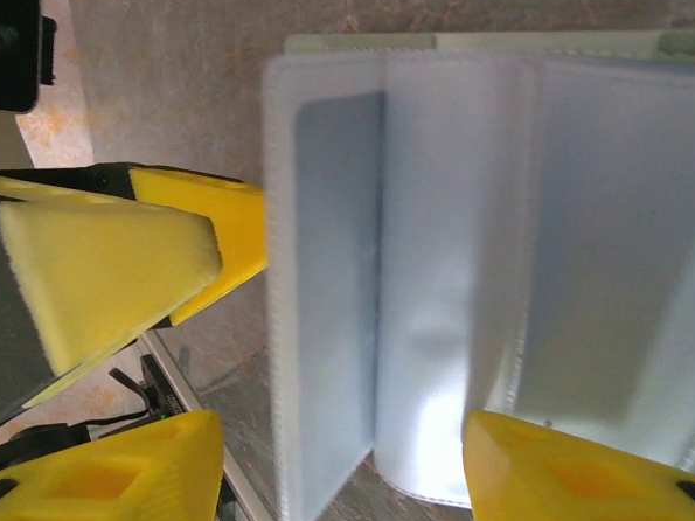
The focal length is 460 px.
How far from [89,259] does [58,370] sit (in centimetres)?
2.2

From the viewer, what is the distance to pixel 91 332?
9.0 centimetres

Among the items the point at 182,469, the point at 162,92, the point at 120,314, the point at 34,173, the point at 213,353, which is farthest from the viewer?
the point at 213,353

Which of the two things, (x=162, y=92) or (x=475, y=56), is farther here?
(x=162, y=92)

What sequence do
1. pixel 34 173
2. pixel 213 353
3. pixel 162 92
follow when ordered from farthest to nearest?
pixel 213 353
pixel 162 92
pixel 34 173

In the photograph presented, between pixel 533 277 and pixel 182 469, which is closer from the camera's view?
pixel 182 469

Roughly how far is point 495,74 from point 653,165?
1.27 inches

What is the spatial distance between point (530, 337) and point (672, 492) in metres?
0.04

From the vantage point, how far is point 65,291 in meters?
0.09

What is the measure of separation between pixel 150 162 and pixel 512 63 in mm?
287

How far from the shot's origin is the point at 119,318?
0.302 feet

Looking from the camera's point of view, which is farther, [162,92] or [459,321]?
[162,92]

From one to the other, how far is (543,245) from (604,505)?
5.1 cm

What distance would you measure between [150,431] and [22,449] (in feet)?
1.13

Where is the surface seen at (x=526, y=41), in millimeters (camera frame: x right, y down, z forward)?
(35, -43, 90)

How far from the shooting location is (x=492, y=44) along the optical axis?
96 millimetres

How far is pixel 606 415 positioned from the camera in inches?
3.69

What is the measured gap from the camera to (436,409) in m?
0.12

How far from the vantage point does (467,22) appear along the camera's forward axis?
0.326 feet

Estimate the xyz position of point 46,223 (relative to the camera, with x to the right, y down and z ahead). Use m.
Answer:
(-0.057, -0.007, 0.086)

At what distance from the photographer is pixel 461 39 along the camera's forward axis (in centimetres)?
10.1

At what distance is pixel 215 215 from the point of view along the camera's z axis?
149 millimetres

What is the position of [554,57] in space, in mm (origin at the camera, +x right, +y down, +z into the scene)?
(39, -38, 86)
